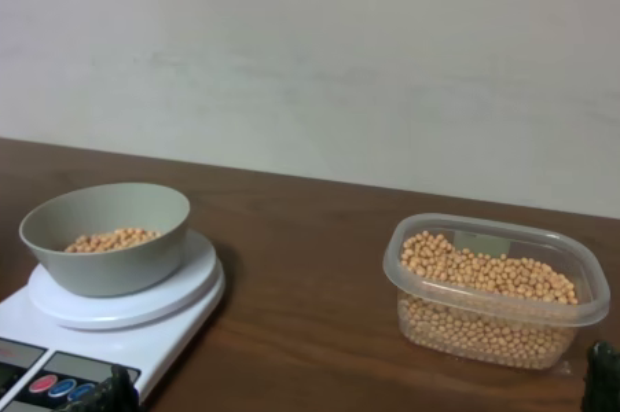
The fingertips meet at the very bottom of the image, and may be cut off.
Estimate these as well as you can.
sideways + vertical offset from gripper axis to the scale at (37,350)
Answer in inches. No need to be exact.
Left: 8 in, down: 5 in.

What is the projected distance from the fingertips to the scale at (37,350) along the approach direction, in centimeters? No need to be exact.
17 cm.

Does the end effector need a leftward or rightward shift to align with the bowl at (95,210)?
Left.

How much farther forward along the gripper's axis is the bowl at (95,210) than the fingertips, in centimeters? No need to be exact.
29 cm.

